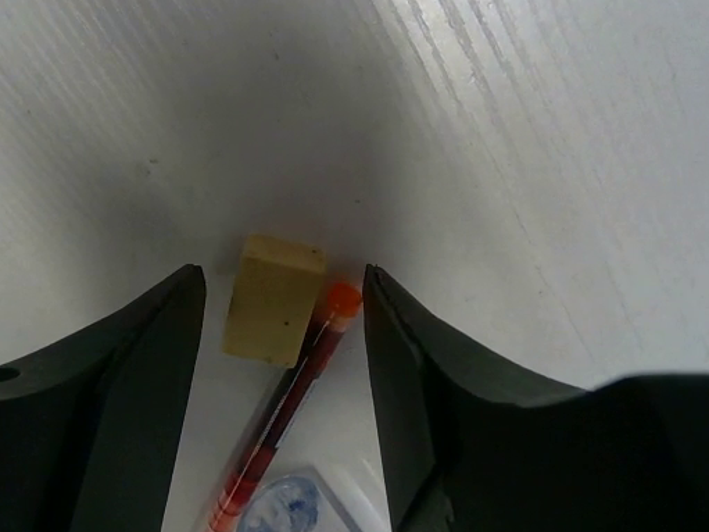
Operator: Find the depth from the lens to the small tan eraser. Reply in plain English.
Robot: In this image, the depth of the small tan eraser is roughly 5.5 inches.
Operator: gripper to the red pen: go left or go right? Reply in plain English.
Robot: To bring the tool in line with the red pen, nudge it right.
